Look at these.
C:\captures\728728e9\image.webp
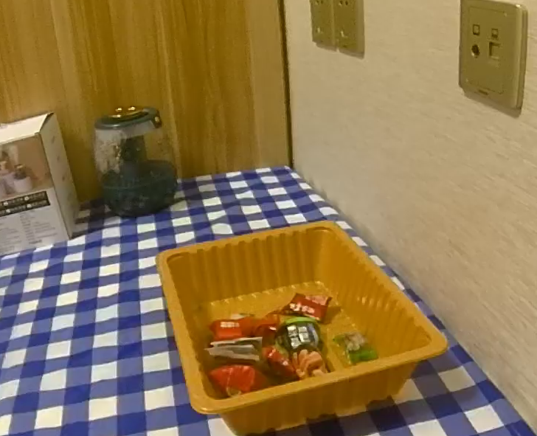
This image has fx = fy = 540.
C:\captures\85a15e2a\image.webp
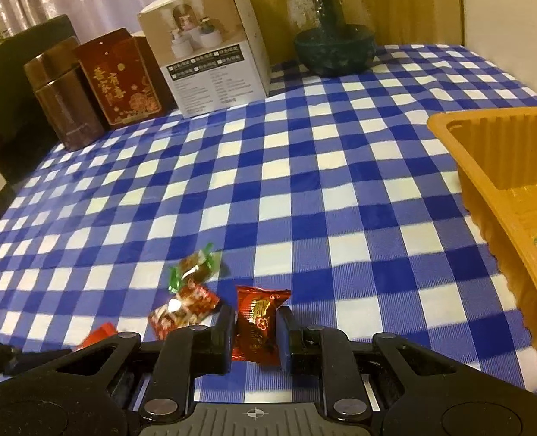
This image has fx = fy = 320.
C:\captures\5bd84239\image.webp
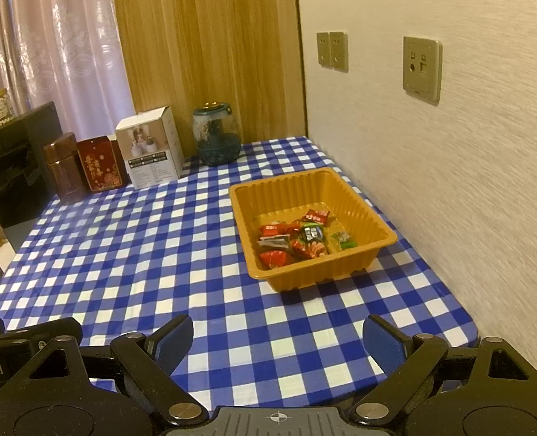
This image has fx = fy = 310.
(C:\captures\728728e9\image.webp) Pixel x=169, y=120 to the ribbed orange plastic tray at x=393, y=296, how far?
about 58.4 centimetres
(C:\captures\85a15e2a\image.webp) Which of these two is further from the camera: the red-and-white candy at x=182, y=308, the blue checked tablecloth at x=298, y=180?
the blue checked tablecloth
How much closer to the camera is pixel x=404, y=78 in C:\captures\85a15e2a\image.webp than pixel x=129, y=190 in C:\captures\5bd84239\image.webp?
43.1 centimetres
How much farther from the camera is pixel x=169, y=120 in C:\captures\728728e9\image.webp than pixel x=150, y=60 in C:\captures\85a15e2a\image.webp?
50.9 centimetres
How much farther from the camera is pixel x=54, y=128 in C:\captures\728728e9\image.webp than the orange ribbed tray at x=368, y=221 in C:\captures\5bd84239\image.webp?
35.2 centimetres
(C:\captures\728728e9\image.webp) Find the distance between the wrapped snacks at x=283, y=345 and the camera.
about 53.3 centimetres
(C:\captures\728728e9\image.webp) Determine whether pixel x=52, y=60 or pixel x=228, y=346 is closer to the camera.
pixel x=228, y=346
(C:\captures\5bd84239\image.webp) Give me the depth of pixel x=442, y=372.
about 7.5 centimetres
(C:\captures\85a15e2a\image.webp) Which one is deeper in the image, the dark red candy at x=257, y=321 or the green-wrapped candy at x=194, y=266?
the green-wrapped candy
